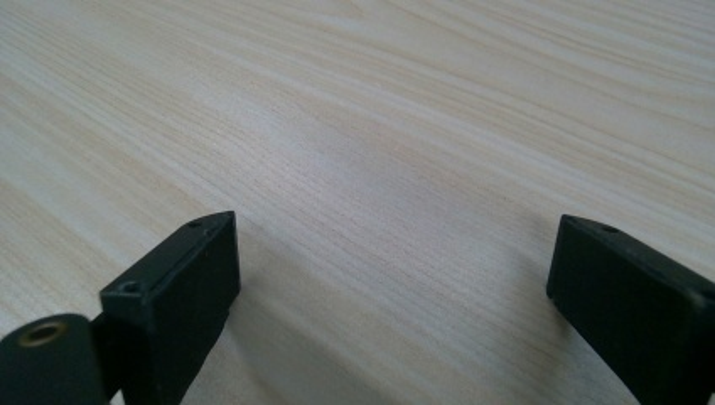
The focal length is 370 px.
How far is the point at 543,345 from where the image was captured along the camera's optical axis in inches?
3.77

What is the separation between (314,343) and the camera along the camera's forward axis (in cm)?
9.7

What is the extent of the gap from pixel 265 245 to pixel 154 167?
49mm

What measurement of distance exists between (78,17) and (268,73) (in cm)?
9.4

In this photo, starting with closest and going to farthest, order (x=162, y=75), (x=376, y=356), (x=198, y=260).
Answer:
(x=198, y=260) < (x=376, y=356) < (x=162, y=75)

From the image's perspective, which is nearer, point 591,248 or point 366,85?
point 591,248

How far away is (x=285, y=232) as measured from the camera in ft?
0.366

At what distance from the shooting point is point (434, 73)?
14.2 cm

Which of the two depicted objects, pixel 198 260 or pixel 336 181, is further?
pixel 336 181

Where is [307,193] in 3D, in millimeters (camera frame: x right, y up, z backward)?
(-16, 3, -117)

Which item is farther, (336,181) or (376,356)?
(336,181)

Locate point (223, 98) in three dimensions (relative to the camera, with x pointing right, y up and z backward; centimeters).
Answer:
(-5.0, 3.8, -13.6)

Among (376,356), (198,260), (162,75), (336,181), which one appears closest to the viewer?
(198,260)

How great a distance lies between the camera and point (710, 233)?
4.30 inches

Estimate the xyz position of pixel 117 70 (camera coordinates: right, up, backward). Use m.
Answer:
(-0.095, 0.052, -0.144)

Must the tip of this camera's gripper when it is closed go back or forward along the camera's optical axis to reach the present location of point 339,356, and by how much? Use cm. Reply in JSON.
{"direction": "back", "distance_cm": 1.7}

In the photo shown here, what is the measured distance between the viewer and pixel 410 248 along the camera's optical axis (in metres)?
0.109

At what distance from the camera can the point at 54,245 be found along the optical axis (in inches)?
4.32

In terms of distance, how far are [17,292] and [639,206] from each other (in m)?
0.186

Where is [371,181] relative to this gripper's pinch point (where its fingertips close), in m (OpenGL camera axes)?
(-0.004, 0.013, -0.007)

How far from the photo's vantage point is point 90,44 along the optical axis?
0.151 m

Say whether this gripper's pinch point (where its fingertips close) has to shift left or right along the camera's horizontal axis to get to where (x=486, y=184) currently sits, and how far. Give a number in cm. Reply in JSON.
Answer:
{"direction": "right", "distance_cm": 3.3}

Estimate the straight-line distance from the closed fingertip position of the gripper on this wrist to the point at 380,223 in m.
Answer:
0.002

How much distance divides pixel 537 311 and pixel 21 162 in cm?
17.1

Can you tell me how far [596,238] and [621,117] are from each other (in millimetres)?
83

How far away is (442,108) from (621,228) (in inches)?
2.71

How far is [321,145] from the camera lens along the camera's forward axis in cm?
12.6
